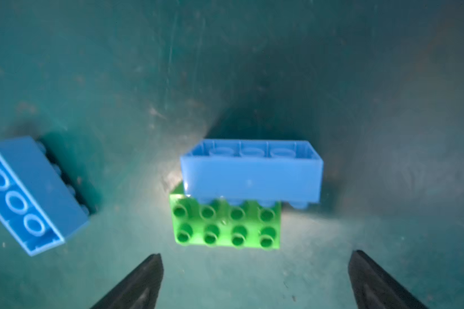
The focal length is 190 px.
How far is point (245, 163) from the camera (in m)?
0.084
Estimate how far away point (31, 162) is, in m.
0.113
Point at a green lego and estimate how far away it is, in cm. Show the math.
Location: (218, 224)
Endpoints: (171, 213), (280, 219)
Size in pixels = sqrt((280 - 171)**2 + (219 - 213)**2) = 109 px
Actual size ~ 6.1 cm
Distance from the camera = focal length * actual size / size in pixels = 190 * 6.1 / 109 = 10.6 cm
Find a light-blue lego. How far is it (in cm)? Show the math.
Location: (265, 171)
Endpoints: (182, 172), (322, 175)
Size in pixels = sqrt((322 - 182)**2 + (175 - 172)**2) = 140 px
Actual size ~ 6.3 cm
Distance from the camera = focal length * actual size / size in pixels = 190 * 6.3 / 140 = 8.6 cm
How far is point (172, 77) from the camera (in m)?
0.108
